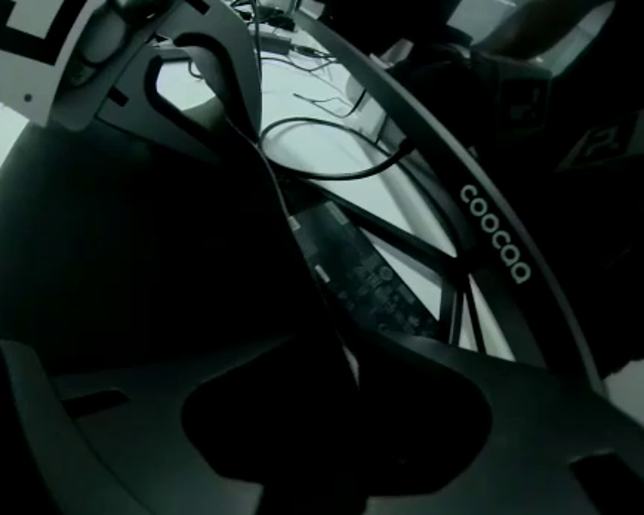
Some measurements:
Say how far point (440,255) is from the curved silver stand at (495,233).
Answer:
roughly 110 mm
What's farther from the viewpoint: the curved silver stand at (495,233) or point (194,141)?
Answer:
point (194,141)
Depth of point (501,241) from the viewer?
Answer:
roughly 68 mm
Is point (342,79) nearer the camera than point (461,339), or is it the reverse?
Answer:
point (461,339)
